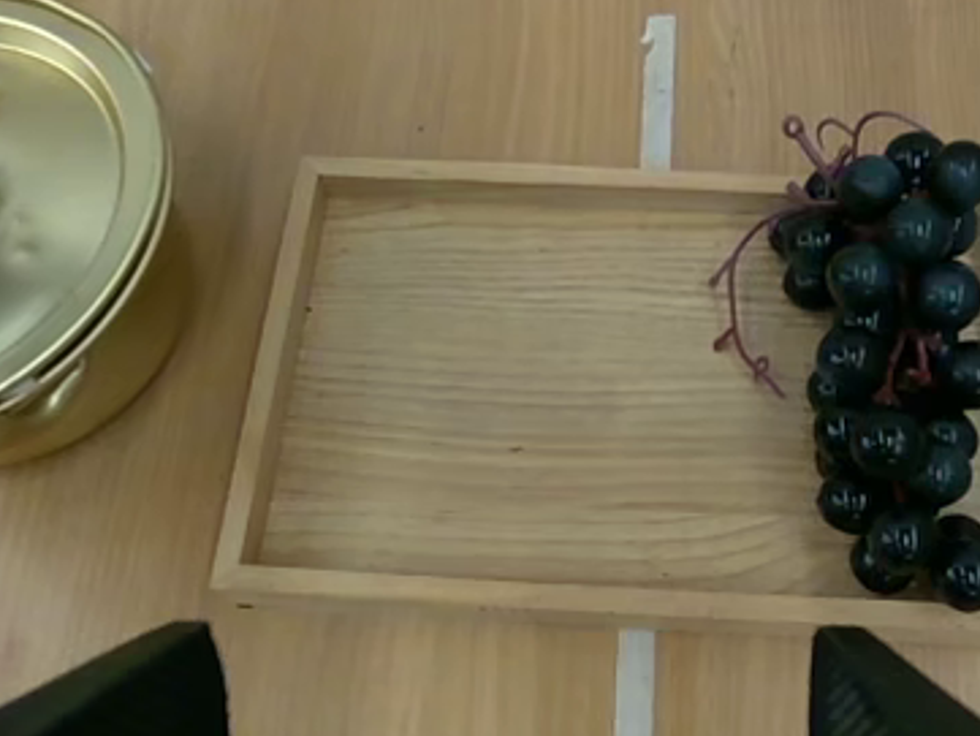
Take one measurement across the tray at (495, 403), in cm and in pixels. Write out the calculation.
True span ≈ 15.9 cm
Opposite edges: (635, 626), (655, 176)
Span in pixels = sqrt((655 - 635)^2 + (626 - 176)^2) = 450 px
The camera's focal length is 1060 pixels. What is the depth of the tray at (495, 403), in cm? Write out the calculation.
Depth = focal length * true span / span in pixels = 1060 * 15.9 / 450 = 37.5 cm
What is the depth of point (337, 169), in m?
0.384
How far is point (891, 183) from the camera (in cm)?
32.3
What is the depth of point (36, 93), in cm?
34.4
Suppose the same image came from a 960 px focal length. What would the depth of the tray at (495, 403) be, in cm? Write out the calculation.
Depth = focal length * true span / span in pixels = 960 * 15.9 / 450 = 33.9 cm
